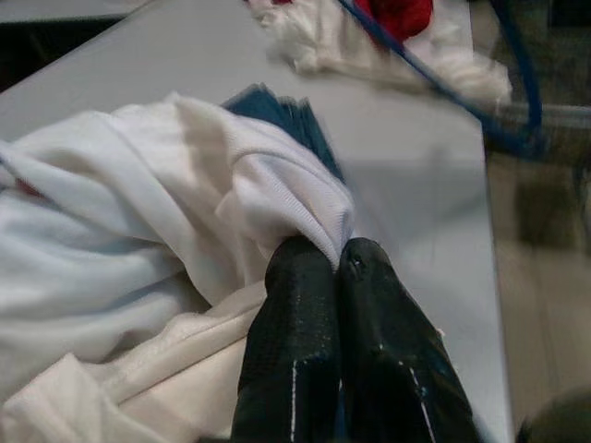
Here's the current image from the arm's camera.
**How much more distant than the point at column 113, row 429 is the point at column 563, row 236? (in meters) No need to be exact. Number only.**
0.85

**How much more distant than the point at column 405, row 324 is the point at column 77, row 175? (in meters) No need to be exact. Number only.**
0.06

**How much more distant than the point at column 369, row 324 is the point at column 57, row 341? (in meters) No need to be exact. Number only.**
0.05

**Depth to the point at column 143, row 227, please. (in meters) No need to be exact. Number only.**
0.13

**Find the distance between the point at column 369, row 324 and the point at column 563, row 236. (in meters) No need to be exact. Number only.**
1.12

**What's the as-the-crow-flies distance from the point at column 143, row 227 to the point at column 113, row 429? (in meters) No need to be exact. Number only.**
0.06

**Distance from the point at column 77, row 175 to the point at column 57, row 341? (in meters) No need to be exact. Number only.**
0.05

